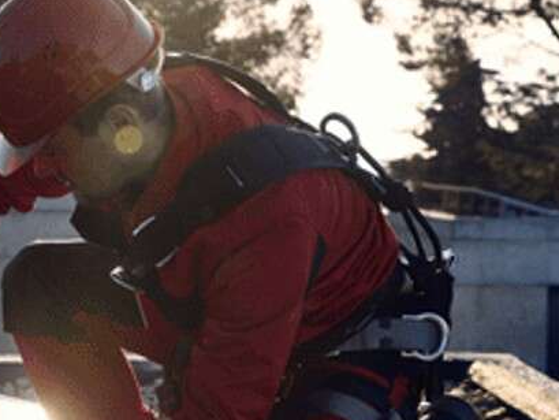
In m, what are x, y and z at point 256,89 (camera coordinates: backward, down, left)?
(-3.49, -0.32, 0.06)

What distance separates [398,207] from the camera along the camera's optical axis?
348 centimetres

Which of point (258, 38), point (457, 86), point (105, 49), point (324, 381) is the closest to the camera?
point (105, 49)

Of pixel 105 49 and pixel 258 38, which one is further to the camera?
pixel 258 38

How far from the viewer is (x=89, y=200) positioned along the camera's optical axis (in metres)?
3.15

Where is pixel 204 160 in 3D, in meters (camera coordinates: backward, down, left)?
(-2.92, -0.11, 0.17)

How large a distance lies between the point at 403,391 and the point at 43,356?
1.00 meters

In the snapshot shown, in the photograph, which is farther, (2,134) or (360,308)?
(360,308)

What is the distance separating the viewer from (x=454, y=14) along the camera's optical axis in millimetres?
28021

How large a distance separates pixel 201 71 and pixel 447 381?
13.0ft

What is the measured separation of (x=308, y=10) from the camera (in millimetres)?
24129

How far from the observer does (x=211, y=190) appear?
2873mm

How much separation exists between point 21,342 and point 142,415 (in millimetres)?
409

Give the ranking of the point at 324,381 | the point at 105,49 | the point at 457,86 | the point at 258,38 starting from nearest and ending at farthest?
the point at 105,49 < the point at 324,381 < the point at 258,38 < the point at 457,86

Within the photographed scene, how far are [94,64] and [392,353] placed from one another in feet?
3.91

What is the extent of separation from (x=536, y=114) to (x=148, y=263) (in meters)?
26.7

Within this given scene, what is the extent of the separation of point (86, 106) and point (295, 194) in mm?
498

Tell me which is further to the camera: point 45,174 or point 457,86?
point 457,86

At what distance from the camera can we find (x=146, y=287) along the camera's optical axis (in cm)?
300

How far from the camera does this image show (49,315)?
3604 mm

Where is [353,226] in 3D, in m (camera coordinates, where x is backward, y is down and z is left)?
(-3.31, 0.04, -0.18)

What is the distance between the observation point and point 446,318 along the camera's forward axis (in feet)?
11.8

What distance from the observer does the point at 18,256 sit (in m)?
3.75
